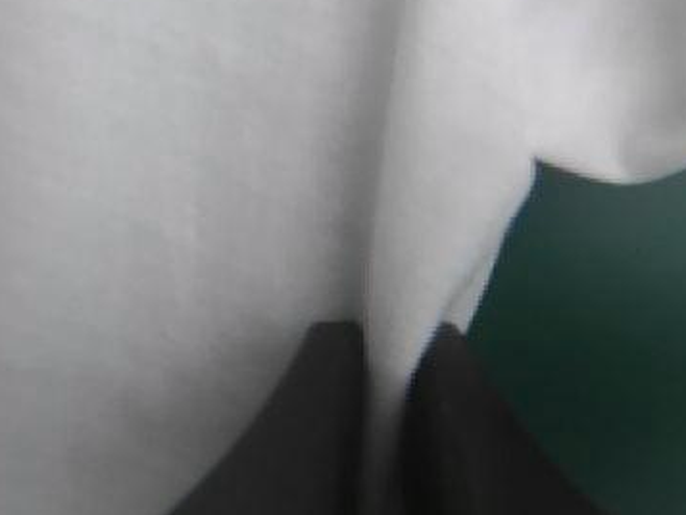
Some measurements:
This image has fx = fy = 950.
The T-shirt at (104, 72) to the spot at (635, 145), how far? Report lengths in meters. Around 0.070 meters.
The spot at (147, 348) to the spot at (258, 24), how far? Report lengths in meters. Around 0.047 meters.
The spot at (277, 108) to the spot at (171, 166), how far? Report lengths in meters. Around 0.016 meters.
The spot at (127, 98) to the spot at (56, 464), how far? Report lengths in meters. Around 0.051 meters.
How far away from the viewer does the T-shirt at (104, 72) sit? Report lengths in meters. Maybe 0.126 meters.
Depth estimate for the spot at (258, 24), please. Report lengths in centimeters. It's roughly 12.3 centimeters from the lens.
